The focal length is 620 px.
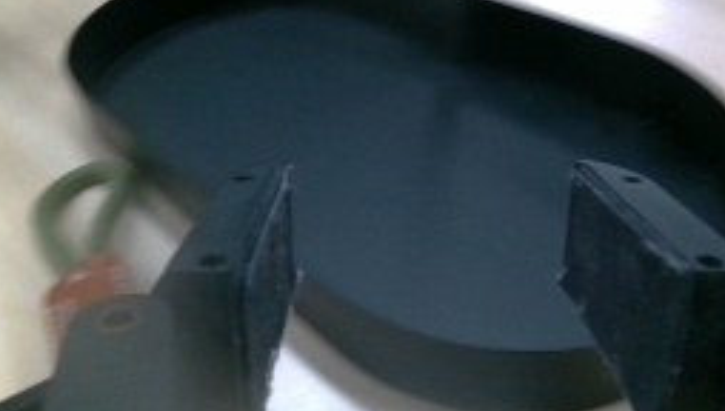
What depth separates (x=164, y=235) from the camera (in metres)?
0.215

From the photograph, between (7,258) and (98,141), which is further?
(98,141)

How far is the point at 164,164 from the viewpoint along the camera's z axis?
20.8 cm

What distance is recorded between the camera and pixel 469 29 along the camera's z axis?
0.270 m

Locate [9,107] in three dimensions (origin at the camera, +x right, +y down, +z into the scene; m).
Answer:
(-0.166, -0.047, 0.293)

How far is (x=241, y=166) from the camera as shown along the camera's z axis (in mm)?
241

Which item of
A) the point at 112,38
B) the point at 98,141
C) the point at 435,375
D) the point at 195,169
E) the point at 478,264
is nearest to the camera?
the point at 435,375

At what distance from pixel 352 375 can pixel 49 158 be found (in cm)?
16.6

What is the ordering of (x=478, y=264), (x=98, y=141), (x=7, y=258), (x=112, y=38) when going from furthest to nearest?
1. (x=112, y=38)
2. (x=98, y=141)
3. (x=7, y=258)
4. (x=478, y=264)

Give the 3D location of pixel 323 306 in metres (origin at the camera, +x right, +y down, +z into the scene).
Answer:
(-0.010, 0.027, 0.167)

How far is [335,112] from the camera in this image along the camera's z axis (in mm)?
262

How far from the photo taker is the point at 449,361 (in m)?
0.147

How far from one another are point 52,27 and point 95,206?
180 millimetres

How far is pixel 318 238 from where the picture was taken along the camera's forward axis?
0.689 feet

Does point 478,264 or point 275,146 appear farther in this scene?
point 275,146

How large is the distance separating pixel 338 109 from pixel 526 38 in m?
0.084

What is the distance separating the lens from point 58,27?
35.5 centimetres

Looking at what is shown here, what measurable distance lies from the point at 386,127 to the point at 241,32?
121 mm

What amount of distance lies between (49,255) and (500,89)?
0.600 feet

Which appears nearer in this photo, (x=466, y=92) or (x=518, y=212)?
(x=518, y=212)

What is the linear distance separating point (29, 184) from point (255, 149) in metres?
0.090

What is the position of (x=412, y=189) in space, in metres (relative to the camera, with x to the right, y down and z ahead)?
(0.018, -0.006, 0.222)

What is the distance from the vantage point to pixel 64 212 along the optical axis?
229 millimetres
